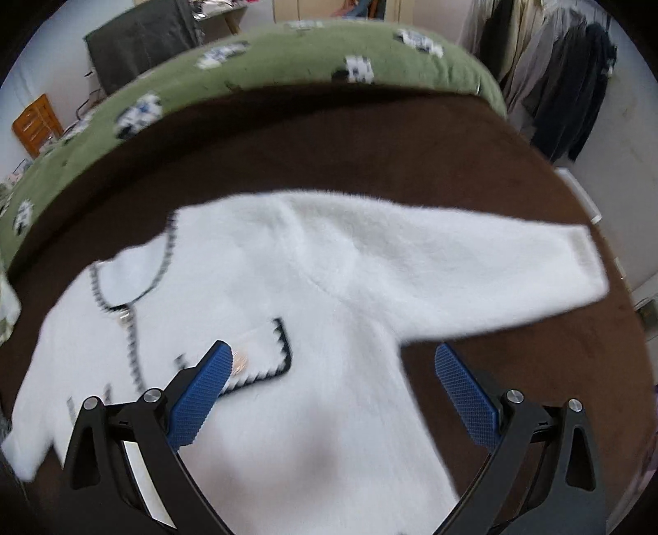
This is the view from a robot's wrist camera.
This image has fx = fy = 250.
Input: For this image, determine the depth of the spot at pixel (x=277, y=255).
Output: 258 mm
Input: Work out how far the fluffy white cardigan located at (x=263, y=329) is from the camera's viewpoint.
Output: 222 mm
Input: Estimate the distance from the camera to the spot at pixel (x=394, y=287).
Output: 237 mm
